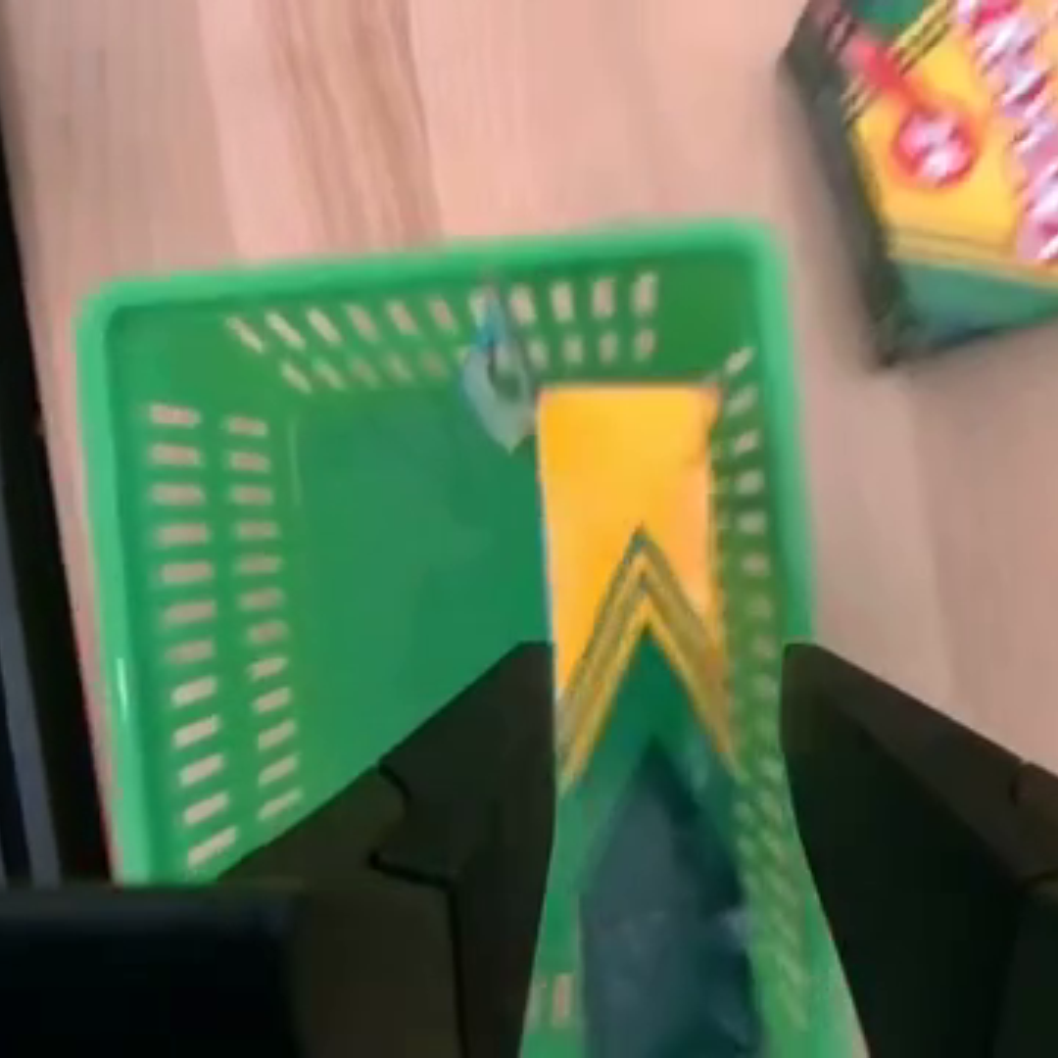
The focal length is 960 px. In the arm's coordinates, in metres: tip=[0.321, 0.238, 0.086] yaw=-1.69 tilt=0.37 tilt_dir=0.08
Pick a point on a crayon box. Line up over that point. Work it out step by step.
Crayon box: pixel (639, 636)
Spot straight below the gripper: (680, 683)
Error right in the image ≈ -0.005 m
Error up in the image ≈ 0.005 m
Image right, in the arm's axes = (cos(yaw), sin(yaw)) = (cos(-1.69), sin(-1.69)) = (-0.119, -0.993)
Image up, in the arm's axes = (-sin(yaw), cos(yaw)) = (0.993, -0.119)
Move = error right * image right + error up * image up = -0.005 * (-0.119, -0.993) + 0.005 * (0.993, -0.119) = (0.006, 0.004) m
Target = tip + move = (0.321, 0.238) + (0.006, 0.004) = (0.327, 0.242) m
Distance to move = sqrt(0.006^2 + 0.004^2) = 0.007 m
Lined up before the move (within 0.02 m)? 0.007 < 0.02, so yes
